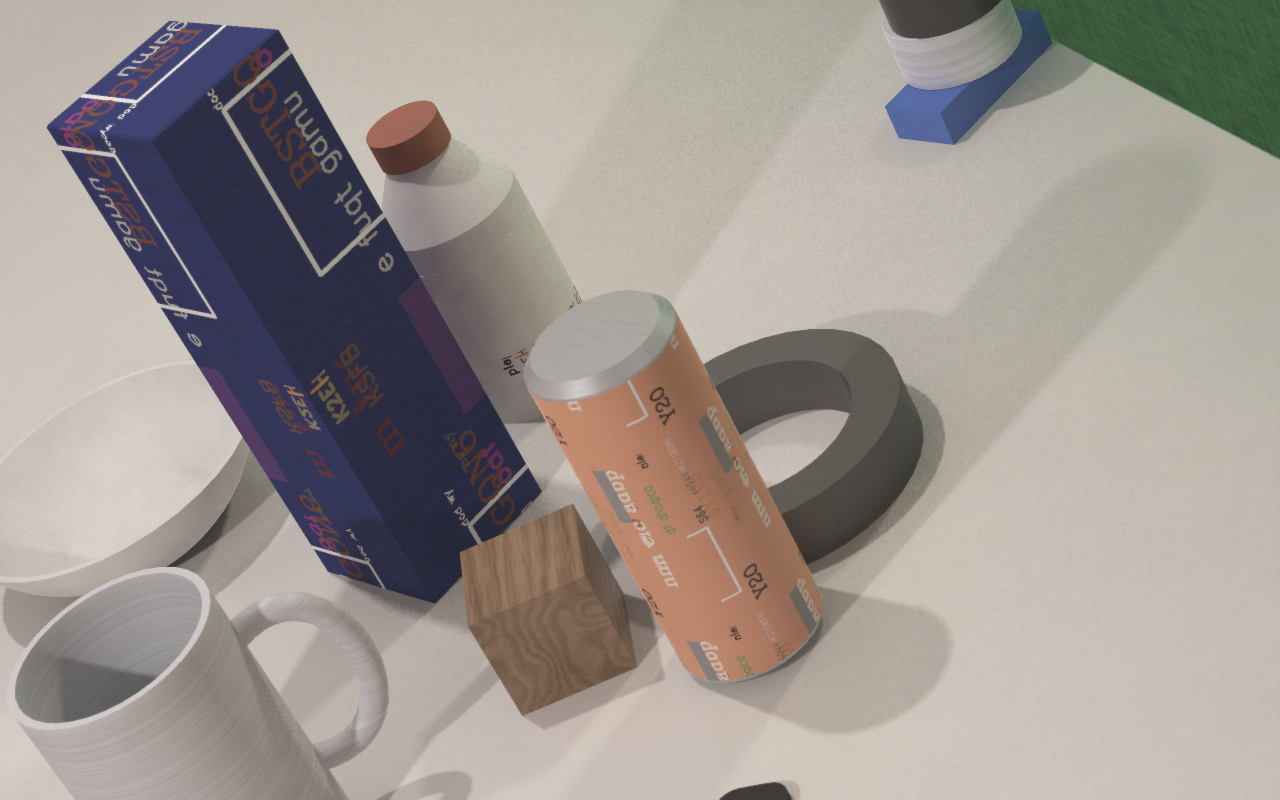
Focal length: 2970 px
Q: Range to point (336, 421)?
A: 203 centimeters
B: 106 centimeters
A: B: 106 centimeters
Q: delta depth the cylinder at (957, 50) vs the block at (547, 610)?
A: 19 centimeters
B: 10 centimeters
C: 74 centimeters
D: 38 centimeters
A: A: 19 centimeters
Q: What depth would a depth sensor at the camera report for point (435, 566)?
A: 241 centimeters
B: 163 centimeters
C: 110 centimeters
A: C: 110 centimeters
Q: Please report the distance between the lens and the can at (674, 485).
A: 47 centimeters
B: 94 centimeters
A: B: 94 centimeters
